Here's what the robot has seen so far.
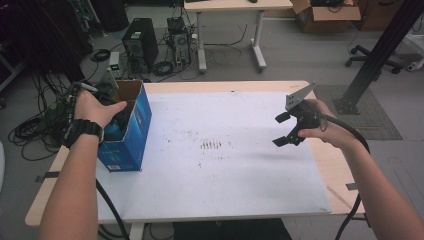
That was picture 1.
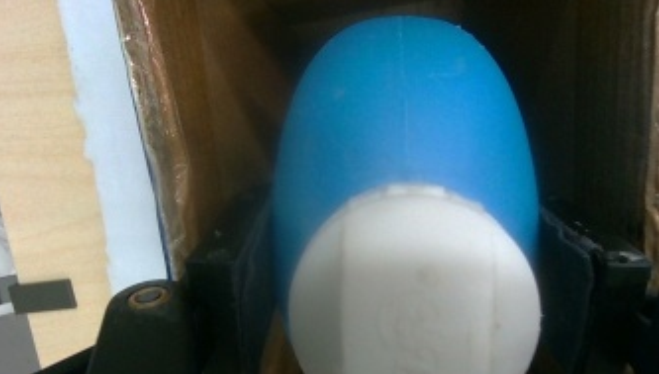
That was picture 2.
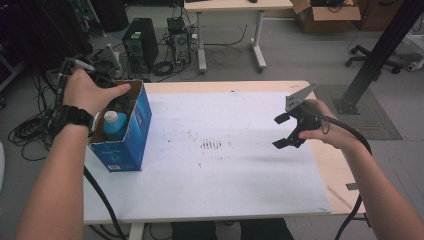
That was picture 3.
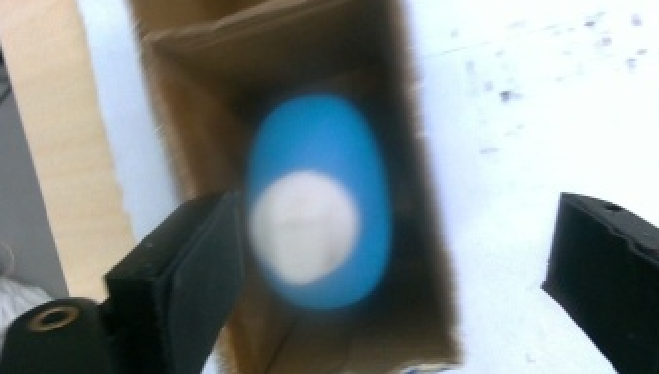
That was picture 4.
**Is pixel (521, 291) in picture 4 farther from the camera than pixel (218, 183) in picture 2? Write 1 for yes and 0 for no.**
1

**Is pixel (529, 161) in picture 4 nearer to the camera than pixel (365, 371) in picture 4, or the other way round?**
Pixel (365, 371) in picture 4

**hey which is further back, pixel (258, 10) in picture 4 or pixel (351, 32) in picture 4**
Pixel (351, 32) in picture 4

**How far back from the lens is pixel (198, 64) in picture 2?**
Roughly 10.4 cm

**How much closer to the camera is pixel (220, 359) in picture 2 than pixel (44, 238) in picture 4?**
101.3 cm

